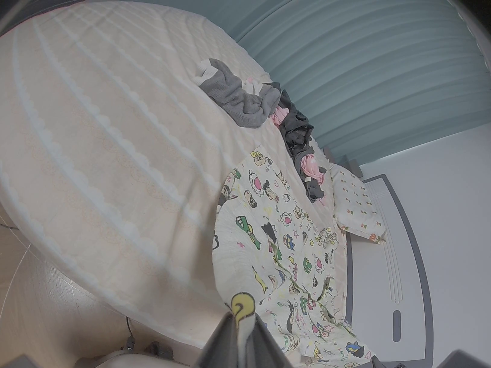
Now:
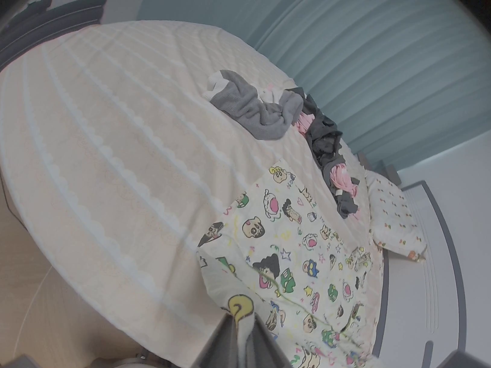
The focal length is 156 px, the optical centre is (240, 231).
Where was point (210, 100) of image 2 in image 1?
[200, 85]
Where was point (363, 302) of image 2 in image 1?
[332, 276]
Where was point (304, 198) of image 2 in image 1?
[280, 181]
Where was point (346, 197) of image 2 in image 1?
[314, 183]
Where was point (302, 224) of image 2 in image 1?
[279, 203]
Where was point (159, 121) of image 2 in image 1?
[153, 99]
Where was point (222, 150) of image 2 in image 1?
[211, 131]
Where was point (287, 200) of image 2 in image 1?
[266, 181]
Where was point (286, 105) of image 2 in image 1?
[265, 98]
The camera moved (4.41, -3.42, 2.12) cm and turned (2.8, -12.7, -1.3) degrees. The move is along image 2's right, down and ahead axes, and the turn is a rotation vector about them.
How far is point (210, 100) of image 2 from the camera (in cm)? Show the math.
Same point in image 1: (200, 85)
Lens distortion: too large to triangulate
Depth by eye ≈ 28.5 cm
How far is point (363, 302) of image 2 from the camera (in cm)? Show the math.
Same point in image 1: (332, 276)
Lens distortion: too large to triangulate
Depth by eye ≈ 41.3 cm
